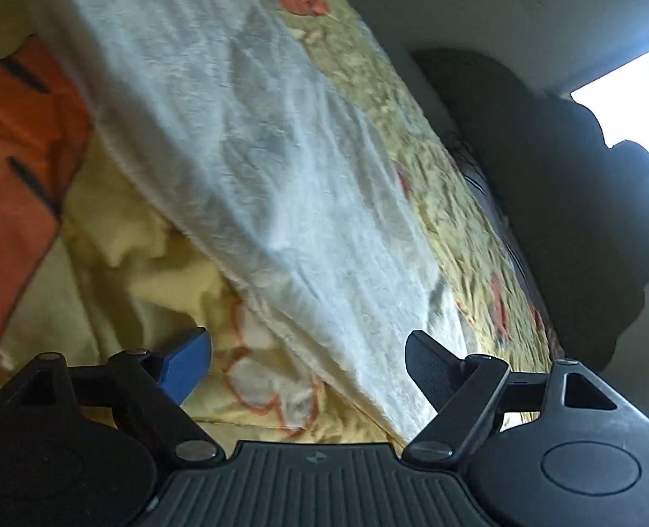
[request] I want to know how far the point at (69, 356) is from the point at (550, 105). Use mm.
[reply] 1641
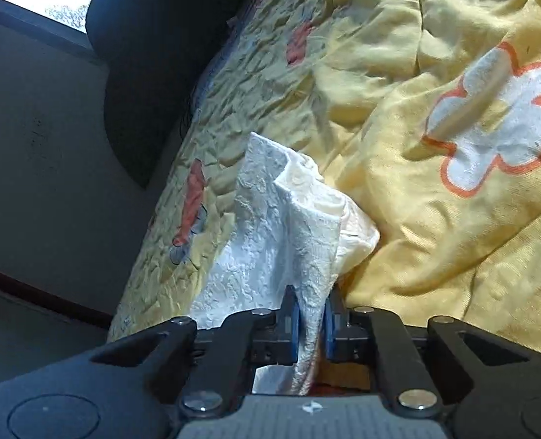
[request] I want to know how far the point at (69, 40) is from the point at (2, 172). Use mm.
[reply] 646
